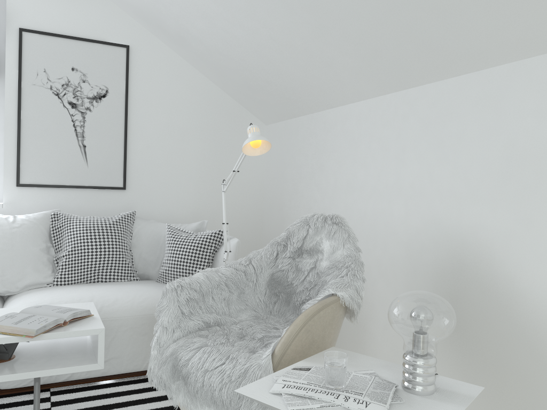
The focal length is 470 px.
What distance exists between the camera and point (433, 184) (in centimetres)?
231

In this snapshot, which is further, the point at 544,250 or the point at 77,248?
the point at 77,248

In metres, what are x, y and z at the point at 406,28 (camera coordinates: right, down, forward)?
(0.59, -0.78, 2.08)

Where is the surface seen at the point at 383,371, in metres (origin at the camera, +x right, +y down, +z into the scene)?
(0.34, 0.52, 1.47)

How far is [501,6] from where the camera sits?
1720 mm

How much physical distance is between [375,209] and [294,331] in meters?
1.30

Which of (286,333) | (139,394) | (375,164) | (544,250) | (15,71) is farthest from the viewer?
(15,71)

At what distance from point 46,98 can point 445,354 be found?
9.79 feet

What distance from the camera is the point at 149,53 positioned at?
3593mm

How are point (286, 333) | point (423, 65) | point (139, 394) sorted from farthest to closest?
1. point (139, 394)
2. point (423, 65)
3. point (286, 333)

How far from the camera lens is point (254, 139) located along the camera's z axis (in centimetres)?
213

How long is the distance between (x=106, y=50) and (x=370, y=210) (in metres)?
2.24

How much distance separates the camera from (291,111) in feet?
11.5

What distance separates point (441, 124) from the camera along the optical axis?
227 centimetres

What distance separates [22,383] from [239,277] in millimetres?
1222

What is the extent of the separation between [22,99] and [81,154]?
520 millimetres

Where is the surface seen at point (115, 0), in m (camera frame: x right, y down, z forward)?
(-1.14, -1.47, 3.41)

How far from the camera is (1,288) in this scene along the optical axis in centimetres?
267

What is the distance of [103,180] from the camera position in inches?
137

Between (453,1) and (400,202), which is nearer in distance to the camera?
(453,1)

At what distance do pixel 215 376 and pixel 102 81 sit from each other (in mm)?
2546

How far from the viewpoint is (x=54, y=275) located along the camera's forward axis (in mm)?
2837

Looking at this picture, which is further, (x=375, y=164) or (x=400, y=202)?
(x=375, y=164)
